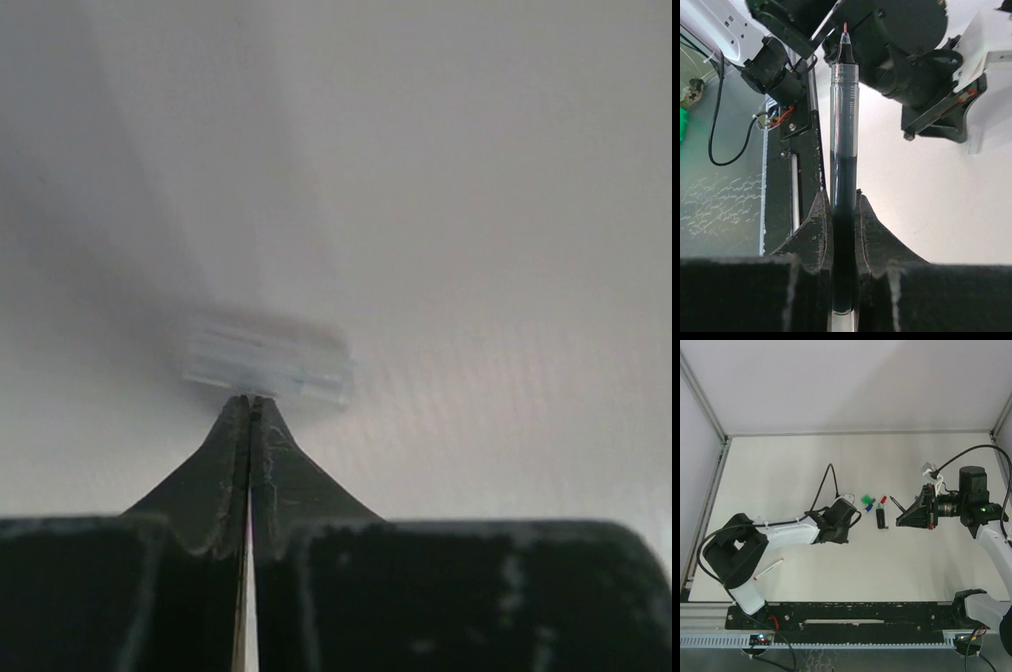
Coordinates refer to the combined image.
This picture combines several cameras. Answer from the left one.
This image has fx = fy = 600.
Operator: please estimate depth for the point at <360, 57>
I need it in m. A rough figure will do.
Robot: about 0.13 m
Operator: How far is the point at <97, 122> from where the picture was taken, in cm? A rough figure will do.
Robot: about 12 cm
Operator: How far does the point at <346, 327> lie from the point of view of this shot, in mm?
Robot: about 149 mm
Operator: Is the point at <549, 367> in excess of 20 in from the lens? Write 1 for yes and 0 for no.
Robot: 0
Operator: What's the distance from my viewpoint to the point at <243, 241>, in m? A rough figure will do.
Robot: about 0.14 m
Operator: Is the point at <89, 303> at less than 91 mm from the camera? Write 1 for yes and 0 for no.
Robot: 0
